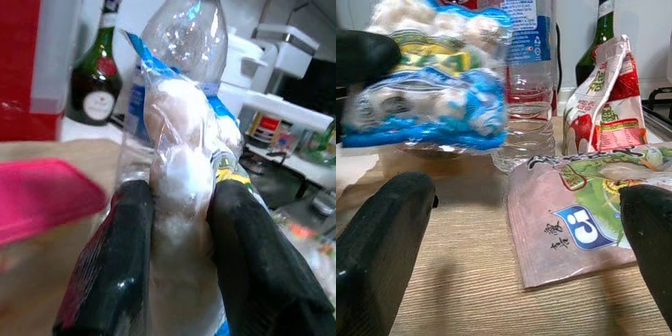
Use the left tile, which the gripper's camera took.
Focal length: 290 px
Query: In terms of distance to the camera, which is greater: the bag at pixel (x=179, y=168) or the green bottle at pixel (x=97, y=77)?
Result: the green bottle
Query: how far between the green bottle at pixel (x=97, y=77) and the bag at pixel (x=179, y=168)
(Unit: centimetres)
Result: 44.9 centimetres
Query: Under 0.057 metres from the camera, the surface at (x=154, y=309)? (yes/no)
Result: no
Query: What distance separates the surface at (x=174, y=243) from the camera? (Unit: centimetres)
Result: 8.2 centimetres
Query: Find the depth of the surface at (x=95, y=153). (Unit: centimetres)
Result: 38.6 centimetres
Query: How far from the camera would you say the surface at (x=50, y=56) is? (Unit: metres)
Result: 0.314 metres
